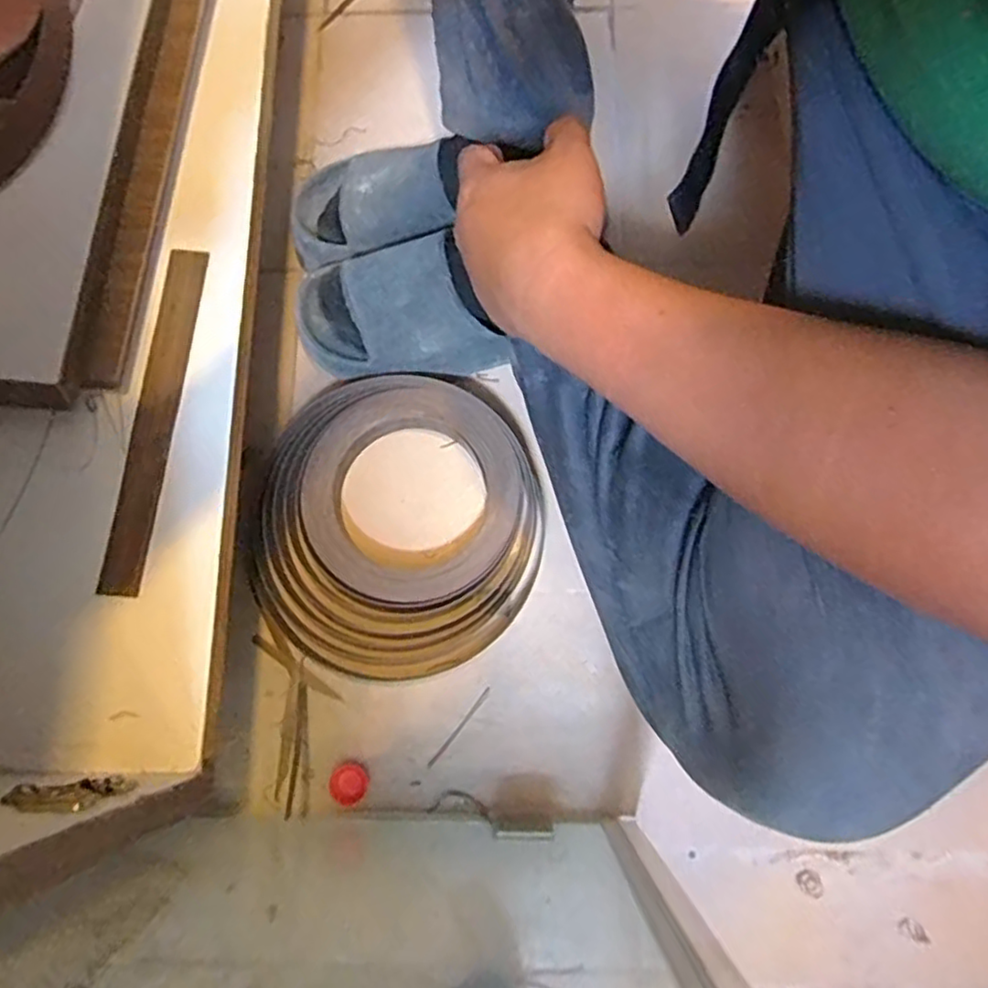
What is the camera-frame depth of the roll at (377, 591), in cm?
56.9
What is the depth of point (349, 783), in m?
0.531
